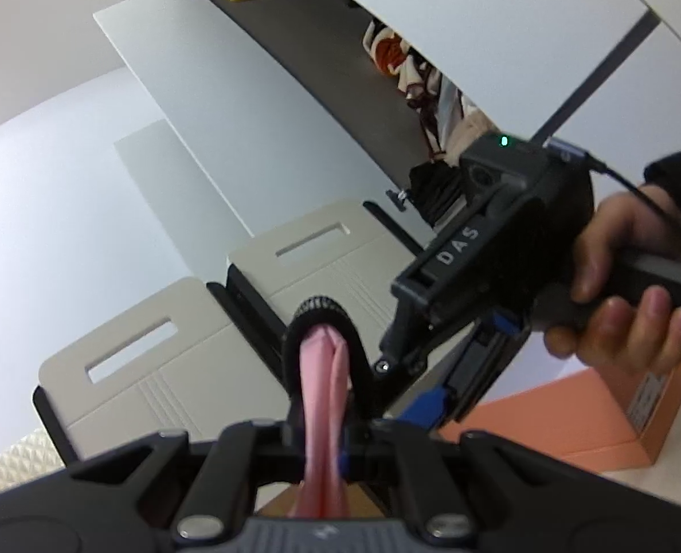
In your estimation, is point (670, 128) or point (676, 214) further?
point (670, 128)

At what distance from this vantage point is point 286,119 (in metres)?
0.966

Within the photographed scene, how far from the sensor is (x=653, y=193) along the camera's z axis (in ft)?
0.601

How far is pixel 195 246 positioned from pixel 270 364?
1081 millimetres

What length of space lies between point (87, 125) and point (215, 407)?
70.94 inches

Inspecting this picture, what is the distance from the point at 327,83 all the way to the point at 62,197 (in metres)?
1.228

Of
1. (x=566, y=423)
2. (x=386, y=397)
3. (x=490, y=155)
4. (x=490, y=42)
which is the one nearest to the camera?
(x=386, y=397)

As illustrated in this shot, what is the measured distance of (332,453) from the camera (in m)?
0.103

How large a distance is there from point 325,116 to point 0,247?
1.431 meters

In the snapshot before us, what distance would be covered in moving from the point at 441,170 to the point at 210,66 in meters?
0.668

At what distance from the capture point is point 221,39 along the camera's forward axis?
3.432 ft

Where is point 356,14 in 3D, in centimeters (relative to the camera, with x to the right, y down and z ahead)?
(6.1, -89.8, 124.1)

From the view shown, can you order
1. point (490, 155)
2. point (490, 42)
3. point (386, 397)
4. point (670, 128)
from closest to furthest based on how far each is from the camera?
point (386, 397) → point (490, 155) → point (670, 128) → point (490, 42)

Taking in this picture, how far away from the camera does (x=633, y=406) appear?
11.17 inches

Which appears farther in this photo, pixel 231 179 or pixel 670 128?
pixel 231 179

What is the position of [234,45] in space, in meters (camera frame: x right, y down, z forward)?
(-0.293, -0.660, 1.045)

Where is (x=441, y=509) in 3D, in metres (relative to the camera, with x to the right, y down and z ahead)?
(0.017, 0.038, 0.060)

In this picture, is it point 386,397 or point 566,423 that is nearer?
point 386,397

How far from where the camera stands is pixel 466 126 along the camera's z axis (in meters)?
0.780

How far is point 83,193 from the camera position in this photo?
4.968 feet

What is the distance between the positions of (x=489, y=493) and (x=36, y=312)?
166.7 centimetres

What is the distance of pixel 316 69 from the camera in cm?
106.4

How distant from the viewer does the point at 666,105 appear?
411 mm
